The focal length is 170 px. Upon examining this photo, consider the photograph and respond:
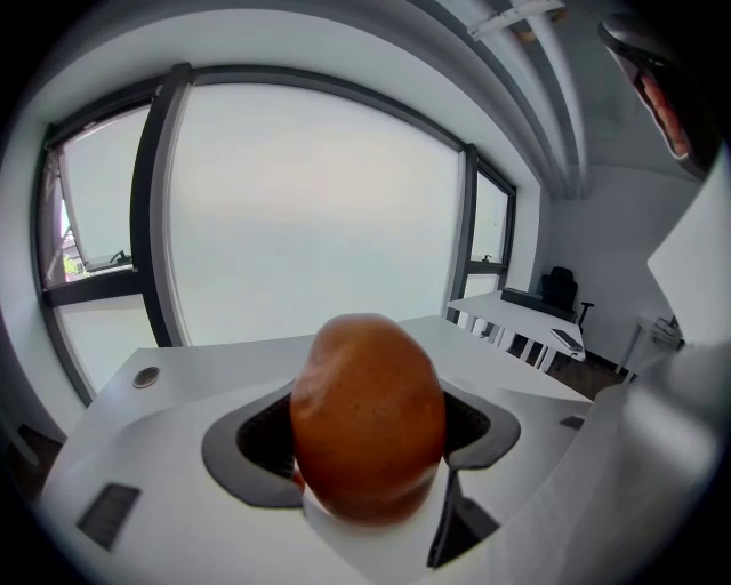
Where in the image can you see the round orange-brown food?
(369,417)

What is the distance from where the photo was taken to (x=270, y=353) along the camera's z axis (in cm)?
32.8

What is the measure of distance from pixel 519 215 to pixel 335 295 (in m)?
1.928

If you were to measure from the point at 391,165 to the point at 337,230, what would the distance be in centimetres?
45.2

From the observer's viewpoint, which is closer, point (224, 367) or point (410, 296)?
point (224, 367)

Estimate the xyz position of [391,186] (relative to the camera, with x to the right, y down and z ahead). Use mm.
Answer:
(130, -546, 792)

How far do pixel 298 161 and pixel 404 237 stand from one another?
0.638m

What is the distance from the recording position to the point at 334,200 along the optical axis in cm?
69.1

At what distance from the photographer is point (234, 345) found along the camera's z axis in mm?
330

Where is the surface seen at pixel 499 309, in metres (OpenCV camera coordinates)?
(0.659, 0.074, 0.724)

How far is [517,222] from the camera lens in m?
1.334

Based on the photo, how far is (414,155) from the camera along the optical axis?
2.603 feet

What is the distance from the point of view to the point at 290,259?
68.2cm

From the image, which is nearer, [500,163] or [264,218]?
[264,218]

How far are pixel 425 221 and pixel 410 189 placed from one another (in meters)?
0.208

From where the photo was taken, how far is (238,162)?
469mm

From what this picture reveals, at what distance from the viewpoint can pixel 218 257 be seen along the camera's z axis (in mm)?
542

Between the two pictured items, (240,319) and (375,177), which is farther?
(375,177)
